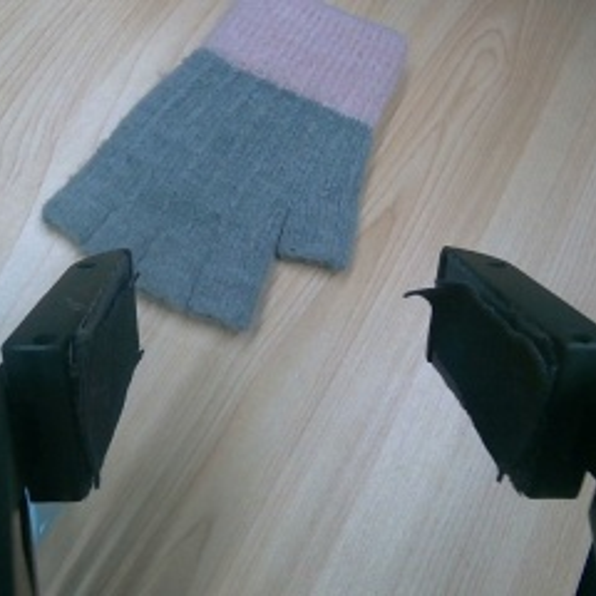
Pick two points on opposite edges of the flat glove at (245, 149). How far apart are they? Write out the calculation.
Actual size ≈ 10.6 cm
Endpoints: (167, 78), (354, 249)
Size in the image = sqrt((354 - 167)^2 + (249 - 78)^2) = 253 px
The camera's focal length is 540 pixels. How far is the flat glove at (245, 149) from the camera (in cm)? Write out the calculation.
Depth = focal length * actual size / size in the image = 540 * 10.6 / 253 = 22.6 cm
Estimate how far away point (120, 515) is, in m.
0.183
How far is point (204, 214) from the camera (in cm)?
21.3
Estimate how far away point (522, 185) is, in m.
0.240
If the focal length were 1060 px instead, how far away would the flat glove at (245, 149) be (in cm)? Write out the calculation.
Depth = focal length * actual size / size in the image = 1060 * 10.6 / 253 = 44.4 cm
